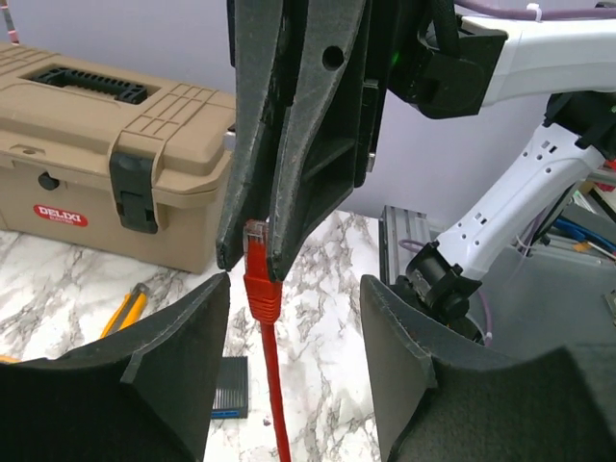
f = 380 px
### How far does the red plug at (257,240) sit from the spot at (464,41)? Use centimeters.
20.2 cm.

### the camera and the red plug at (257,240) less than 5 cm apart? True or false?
False.

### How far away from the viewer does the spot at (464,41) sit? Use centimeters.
24.0 cm.

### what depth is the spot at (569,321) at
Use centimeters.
65.5 cm.

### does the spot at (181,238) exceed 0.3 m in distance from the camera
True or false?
True.

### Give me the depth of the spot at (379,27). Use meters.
0.154 m.

